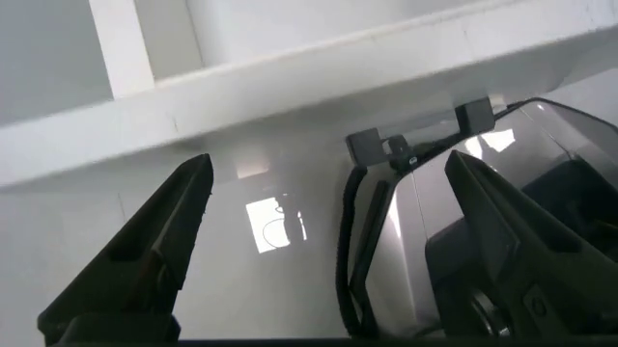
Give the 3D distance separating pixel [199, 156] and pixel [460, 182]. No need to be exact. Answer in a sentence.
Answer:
The direct distance between pixel [199, 156] and pixel [460, 182] works out to 0.10 m.
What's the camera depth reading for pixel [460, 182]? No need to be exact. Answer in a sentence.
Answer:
Pixel [460, 182] is at a depth of 0.12 m.
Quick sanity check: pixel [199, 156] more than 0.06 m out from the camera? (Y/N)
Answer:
Y
